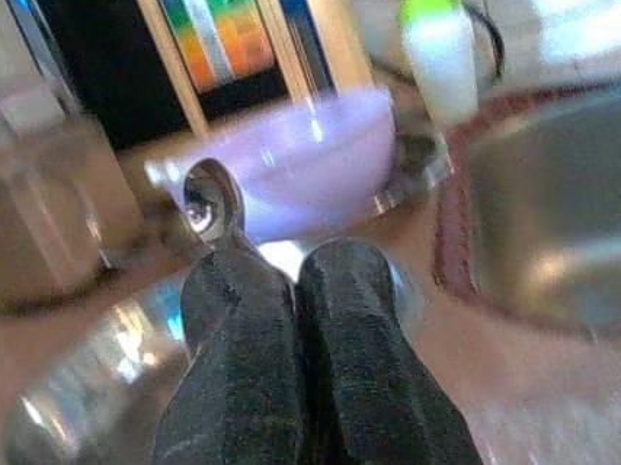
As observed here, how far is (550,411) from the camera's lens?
17.2 centimetres

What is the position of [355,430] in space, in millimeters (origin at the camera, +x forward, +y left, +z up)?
(60, -5, -20)

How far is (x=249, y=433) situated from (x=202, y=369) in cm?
1.2

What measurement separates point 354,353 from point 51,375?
0.20m

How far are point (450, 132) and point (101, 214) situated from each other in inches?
10.59

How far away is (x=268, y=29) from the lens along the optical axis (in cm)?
41.6

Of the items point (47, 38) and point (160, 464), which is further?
point (47, 38)

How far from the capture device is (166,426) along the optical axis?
61 millimetres

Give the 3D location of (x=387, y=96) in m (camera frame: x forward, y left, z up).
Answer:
(0.338, -0.042, 0.076)

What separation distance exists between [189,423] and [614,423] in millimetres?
142

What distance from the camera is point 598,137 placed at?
1.535ft

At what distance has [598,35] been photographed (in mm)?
521

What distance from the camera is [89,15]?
17.31 inches

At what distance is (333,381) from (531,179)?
44.5 centimetres

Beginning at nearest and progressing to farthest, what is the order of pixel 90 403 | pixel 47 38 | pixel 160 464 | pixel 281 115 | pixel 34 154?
pixel 160 464 < pixel 90 403 < pixel 34 154 < pixel 281 115 < pixel 47 38

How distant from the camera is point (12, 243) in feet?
1.22

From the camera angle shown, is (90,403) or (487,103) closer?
(90,403)

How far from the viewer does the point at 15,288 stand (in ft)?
1.26

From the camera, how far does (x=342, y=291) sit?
0.08 meters

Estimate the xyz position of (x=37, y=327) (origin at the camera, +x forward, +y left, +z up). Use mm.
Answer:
(370, 181, -63)

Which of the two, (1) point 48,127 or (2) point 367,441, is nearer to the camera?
(2) point 367,441

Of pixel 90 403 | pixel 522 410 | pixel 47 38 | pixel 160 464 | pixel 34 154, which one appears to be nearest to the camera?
pixel 160 464

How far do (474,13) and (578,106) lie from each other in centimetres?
12.5
